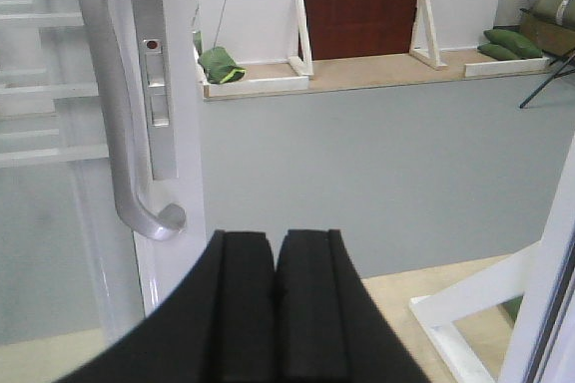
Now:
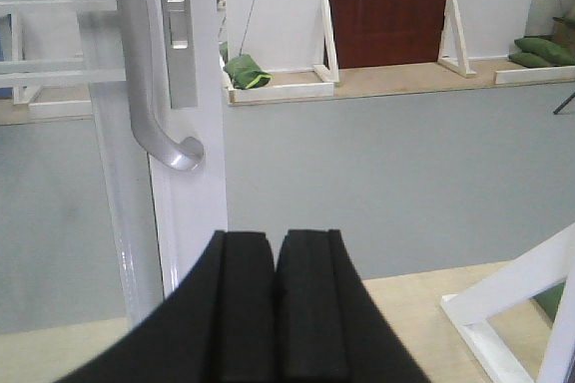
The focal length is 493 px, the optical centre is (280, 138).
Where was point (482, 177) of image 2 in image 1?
[450, 174]
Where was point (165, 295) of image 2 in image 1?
hidden
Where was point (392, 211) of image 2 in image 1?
[365, 211]
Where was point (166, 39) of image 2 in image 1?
[147, 119]
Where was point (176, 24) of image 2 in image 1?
[157, 105]
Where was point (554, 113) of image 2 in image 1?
[520, 107]
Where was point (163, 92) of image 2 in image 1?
[145, 166]
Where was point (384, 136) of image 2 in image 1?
[357, 132]
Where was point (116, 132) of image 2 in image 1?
[99, 202]
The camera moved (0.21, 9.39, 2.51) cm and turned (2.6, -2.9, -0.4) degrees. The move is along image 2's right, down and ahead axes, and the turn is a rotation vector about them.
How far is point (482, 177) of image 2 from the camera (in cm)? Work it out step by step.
In image 1: (450, 174)
Lens distortion: small
Without the rotation = (450, 174) rotated by (-2.6, 2.9, 0.4) degrees = (479, 199)
Parallax in y = 199 − 177 = 22 px
Pixels from centre = 199 − 138 = 61 px
Depth = (focal length × move down − pixels from centre × move ahead) ÷ parallax = (493 × 9.39 − 61 × 2.51) ÷ 22 = (4629.27 − 153.11) ÷ 22 = 4476.16 ÷ 22 = 203.5 cm
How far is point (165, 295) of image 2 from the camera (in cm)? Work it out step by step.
In image 1: hidden, so can't triangulate
Depth by eye ≈ 58.5 cm
